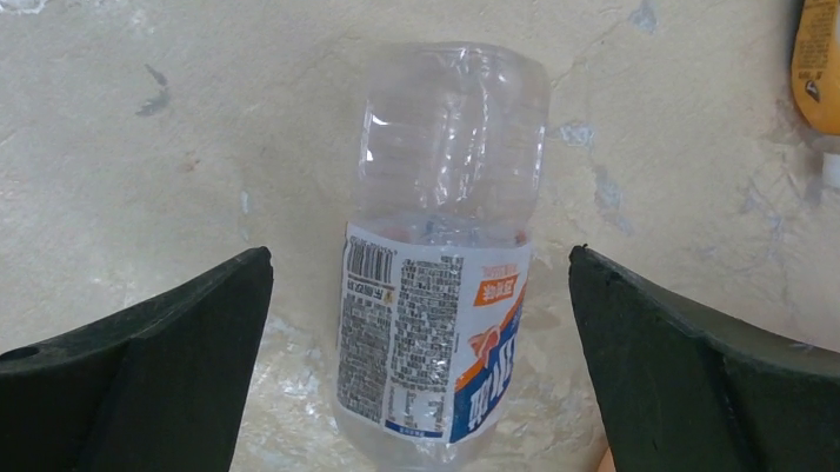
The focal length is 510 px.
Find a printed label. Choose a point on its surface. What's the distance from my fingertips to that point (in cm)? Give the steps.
Where the fingertips would meet: pixel (417, 287), depth: about 14.8 cm
Printed label: pixel (433, 298), depth: about 17.4 cm
Forward = object depth - fingertip depth = 17.4 - 14.8 = 2.6 cm
Right of the fingertips: about 0.5 cm
Down from the fingertips: about 0.8 cm
Distance = sqrt(forward^2 + right^2 + down^2) = sqrt(2.6^2 + 0.5^2 + 0.8^2) = 2.8 cm
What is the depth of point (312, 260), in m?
0.23
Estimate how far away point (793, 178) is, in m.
0.29
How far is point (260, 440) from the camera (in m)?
0.23
